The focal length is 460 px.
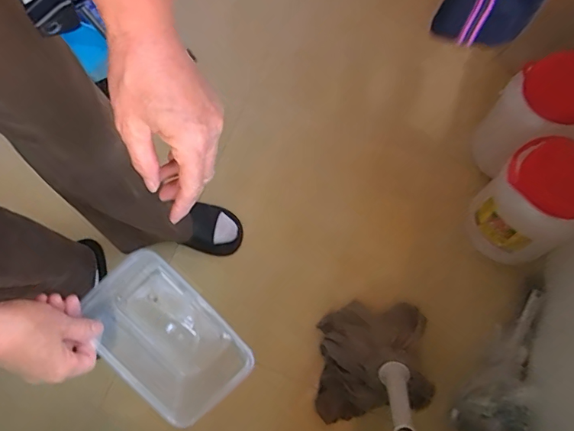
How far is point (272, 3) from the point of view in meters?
2.103

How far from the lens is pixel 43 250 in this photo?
77.2 centimetres

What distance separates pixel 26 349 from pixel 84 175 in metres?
0.340

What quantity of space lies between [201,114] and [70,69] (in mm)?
322

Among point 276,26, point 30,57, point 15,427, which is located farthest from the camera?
point 276,26

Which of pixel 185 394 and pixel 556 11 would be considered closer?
pixel 185 394

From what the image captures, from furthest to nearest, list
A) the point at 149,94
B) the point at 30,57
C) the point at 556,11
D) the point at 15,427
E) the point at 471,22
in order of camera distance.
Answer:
1. the point at 556,11
2. the point at 15,427
3. the point at 30,57
4. the point at 149,94
5. the point at 471,22

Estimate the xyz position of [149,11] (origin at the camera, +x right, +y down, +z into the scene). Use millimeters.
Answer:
(-92, -136, 303)

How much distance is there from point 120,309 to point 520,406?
704mm

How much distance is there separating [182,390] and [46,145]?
0.356 meters

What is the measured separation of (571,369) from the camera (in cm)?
95.4

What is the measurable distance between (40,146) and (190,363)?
34.1cm

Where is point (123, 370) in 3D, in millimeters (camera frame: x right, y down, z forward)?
(-170, 160, 468)

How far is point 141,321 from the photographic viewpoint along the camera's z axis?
521 mm

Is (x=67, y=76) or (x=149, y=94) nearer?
(x=149, y=94)

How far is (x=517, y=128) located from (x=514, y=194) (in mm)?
169

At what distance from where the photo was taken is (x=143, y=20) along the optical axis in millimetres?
302

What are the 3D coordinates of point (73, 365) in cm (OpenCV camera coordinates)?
(-20.0, 14.1, 42.0)

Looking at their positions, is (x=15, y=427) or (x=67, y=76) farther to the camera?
(x=15, y=427)

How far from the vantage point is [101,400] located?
103.5 cm

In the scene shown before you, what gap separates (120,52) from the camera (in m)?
0.304

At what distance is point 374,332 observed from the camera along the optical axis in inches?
35.88

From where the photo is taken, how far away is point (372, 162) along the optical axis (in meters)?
2.195
